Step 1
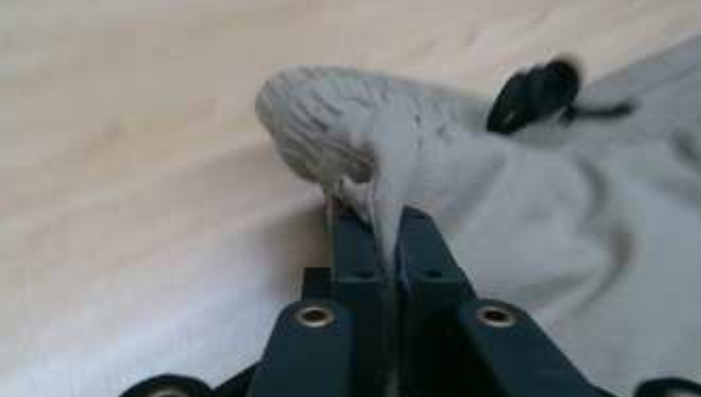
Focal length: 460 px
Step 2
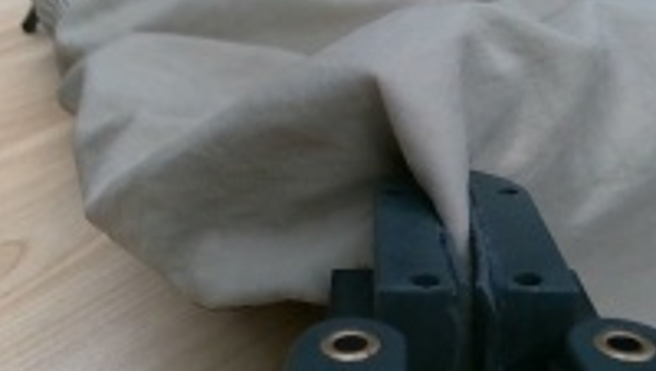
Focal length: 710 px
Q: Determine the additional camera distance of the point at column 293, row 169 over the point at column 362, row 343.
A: 3.4 cm
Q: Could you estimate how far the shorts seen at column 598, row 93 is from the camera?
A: 11.3 cm
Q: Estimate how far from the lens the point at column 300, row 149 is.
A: 10.2 cm
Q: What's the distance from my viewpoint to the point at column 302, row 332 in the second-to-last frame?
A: 6.8 cm
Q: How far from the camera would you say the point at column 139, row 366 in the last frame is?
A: 22.6 cm
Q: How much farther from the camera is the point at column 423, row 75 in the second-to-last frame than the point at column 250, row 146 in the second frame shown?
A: 14.6 cm
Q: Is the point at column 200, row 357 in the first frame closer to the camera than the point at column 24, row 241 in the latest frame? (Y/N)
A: Y
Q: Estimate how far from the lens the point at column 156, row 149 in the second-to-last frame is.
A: 19.0 cm
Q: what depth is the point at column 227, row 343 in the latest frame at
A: 23.4 cm
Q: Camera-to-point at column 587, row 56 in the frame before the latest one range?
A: 28.5 cm
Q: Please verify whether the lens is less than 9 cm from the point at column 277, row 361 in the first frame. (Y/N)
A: Y
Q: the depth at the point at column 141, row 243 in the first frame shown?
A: 16.2 cm
